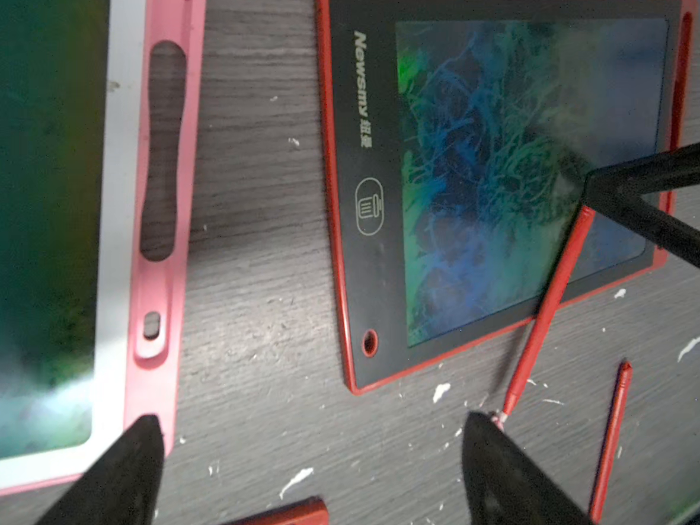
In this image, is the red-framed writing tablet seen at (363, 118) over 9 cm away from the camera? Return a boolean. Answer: True
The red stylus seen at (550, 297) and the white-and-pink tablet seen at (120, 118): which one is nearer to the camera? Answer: The white-and-pink tablet.
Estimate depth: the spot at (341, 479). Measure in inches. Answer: Approximately 7.0 in.
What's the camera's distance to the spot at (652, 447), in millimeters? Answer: Approximately 331 mm.
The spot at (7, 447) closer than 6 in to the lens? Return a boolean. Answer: True
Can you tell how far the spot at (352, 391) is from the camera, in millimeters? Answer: Approximately 166 mm.
